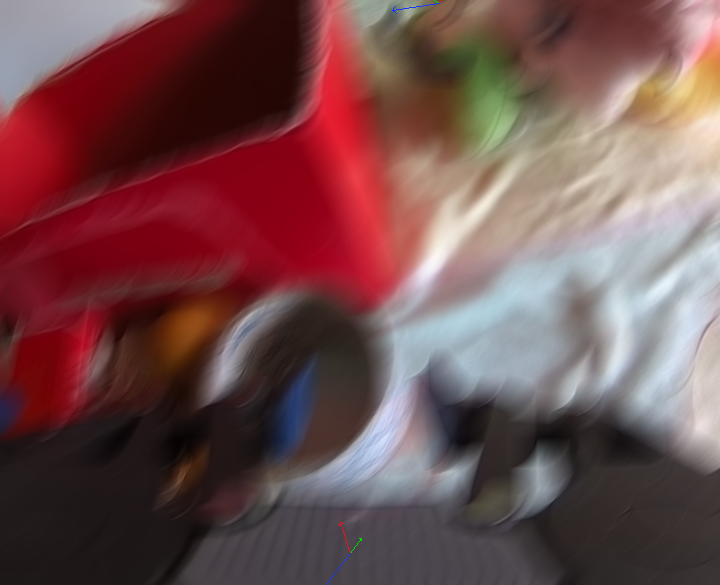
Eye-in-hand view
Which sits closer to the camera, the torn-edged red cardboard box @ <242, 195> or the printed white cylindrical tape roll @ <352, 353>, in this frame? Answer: the torn-edged red cardboard box
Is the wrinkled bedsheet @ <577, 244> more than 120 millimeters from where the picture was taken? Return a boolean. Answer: true
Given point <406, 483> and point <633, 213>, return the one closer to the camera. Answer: point <406, 483>
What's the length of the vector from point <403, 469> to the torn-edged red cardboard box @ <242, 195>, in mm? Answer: 147 millimeters
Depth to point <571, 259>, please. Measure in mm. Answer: 237 millimeters
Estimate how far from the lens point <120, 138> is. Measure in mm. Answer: 364 millimeters
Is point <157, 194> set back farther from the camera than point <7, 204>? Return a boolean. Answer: false
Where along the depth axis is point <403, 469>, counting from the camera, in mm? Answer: 210 millimeters
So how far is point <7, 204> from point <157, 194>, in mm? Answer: 237 millimeters
